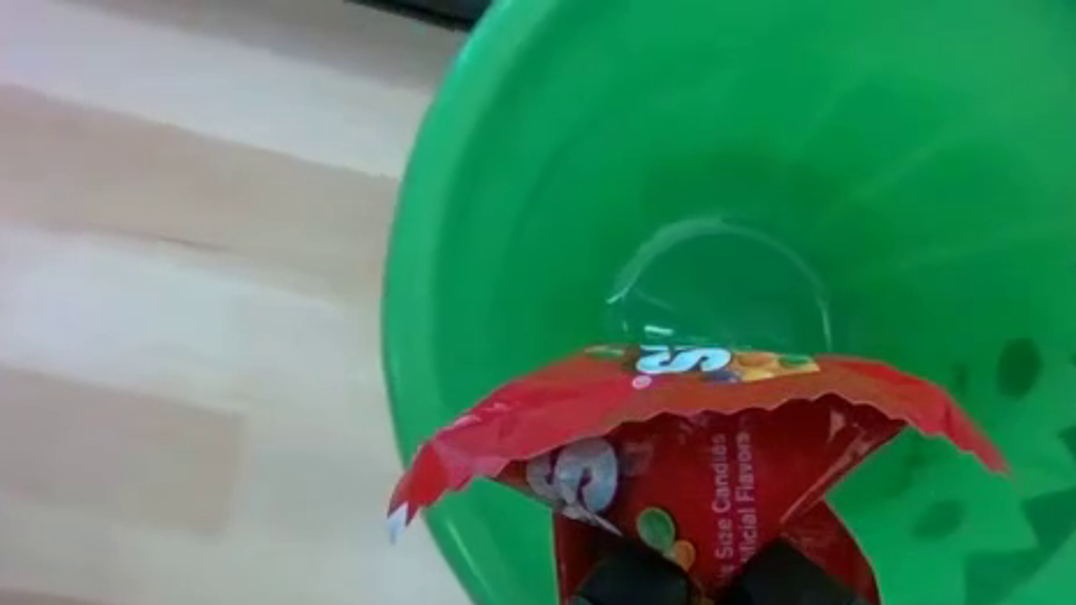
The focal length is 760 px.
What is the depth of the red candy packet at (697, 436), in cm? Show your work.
Physical size: about 2.9 cm
Edge pixels: (693, 580), (701, 348)
Size in pixels = sqrt((701 - 693)^2 + (580 - 348)^2) = 232 px
Distance = focal length * physical size / size in pixels = 760 * 2.9 / 232 = 9.5 cm
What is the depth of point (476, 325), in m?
0.14
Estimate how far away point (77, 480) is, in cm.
24.8
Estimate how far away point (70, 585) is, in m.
0.25
